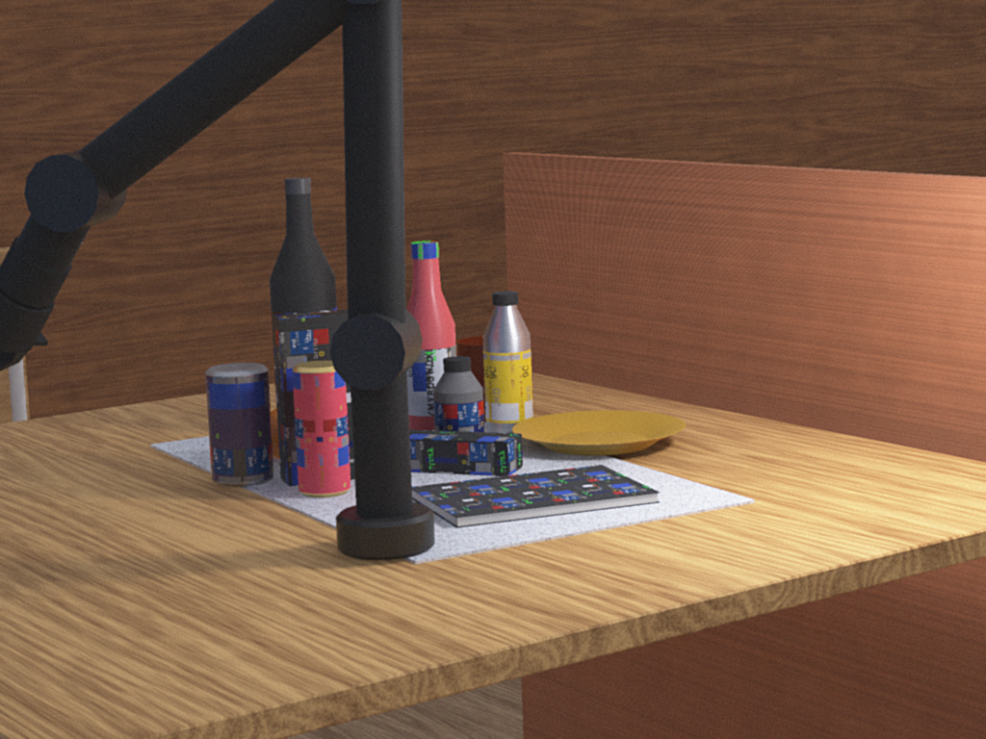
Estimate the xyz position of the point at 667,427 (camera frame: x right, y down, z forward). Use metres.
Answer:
(0.196, 0.065, 2.321)

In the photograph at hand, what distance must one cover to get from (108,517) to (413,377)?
1.324 ft

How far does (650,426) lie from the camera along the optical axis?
2.347m

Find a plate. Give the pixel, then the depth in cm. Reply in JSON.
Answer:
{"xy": [599, 431], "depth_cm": 236.4}

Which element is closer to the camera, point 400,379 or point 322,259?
point 400,379

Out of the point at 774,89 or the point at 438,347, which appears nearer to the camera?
the point at 438,347

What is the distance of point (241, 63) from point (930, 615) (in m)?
1.102

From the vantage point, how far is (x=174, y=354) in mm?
4876

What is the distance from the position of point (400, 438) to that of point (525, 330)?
0.545m

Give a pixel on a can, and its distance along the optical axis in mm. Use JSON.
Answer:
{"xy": [321, 430], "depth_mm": 2084}

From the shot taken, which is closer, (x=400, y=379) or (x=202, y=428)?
(x=400, y=379)

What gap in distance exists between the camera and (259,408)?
2158 mm

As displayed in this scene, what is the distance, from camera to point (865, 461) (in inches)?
86.24

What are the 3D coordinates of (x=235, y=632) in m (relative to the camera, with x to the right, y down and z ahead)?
(-0.206, 0.210, 1.652)

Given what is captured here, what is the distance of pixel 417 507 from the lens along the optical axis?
189.2 cm

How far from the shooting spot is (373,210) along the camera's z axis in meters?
1.810

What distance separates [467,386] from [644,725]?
2.775 ft

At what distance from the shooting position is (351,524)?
184.9 cm

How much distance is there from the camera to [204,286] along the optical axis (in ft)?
16.077
